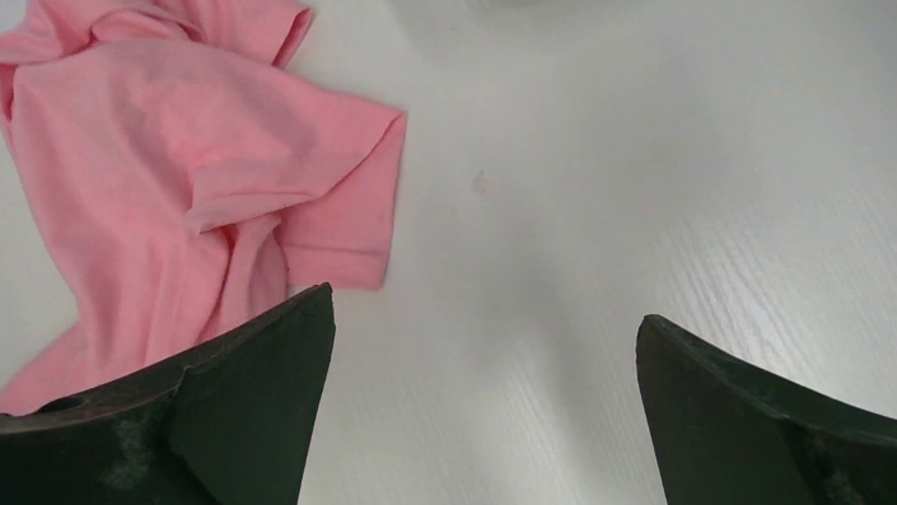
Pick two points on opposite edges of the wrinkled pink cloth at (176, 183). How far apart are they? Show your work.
Real size ≈ 22.3 cm
Endpoints: (22, 184), (395, 182)
Size in pixels = sqrt((395 - 22)^2 + (184 - 182)^2) = 373 px
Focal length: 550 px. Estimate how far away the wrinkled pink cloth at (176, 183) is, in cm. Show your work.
Distance from the camera = focal length * real size / size in pixels = 550 * 22.3 / 373 = 32.9 cm
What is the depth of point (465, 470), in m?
0.30
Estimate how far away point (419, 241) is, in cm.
31.3
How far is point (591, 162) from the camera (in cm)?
29.8
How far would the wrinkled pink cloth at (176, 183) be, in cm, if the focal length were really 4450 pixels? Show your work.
Distance from the camera = focal length * real size / size in pixels = 4450 * 22.3 / 373 = 266.0 cm
